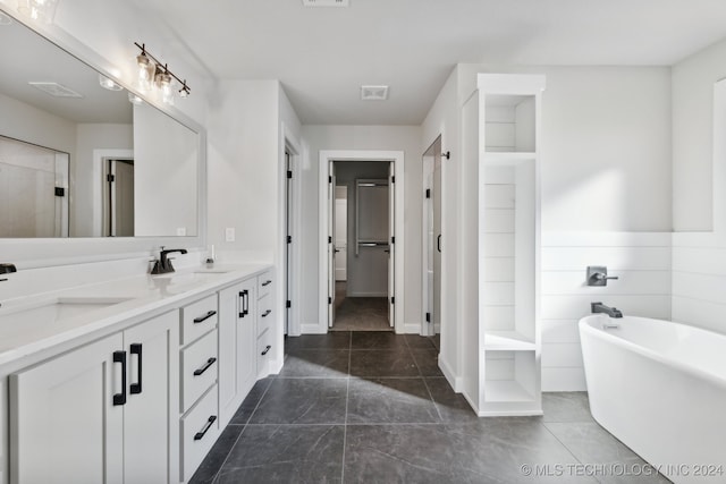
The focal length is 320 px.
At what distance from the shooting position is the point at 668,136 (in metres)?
2.43

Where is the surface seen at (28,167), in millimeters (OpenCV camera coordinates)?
(-1363, -306, 1295)

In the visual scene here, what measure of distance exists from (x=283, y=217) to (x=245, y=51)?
1.27 m

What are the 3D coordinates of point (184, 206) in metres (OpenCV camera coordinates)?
(-1.34, -0.26, 2.38)

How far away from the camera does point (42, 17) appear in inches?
51.5

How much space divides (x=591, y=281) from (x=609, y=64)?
1.65 meters

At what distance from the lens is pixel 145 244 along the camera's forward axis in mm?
1998

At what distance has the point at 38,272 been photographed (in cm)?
132

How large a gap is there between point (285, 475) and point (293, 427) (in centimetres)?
37

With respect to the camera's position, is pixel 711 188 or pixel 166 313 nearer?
pixel 166 313

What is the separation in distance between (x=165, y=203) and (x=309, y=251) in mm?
1776

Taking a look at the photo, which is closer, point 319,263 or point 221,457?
point 221,457

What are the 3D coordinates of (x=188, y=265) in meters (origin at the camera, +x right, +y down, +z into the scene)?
(-1.33, 0.18, 2.43)

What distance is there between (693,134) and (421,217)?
89.7 inches

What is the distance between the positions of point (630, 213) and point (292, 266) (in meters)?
3.09

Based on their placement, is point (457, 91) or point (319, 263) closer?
point (457, 91)

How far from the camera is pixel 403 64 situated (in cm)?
243

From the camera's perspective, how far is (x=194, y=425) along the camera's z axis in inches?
57.0

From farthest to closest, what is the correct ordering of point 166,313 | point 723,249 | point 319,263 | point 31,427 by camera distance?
1. point 319,263
2. point 723,249
3. point 166,313
4. point 31,427

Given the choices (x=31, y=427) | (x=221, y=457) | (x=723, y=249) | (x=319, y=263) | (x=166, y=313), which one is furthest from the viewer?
(x=319, y=263)

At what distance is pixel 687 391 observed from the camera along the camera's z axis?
1414 mm

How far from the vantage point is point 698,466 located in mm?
1380

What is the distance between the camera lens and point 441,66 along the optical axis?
8.04ft
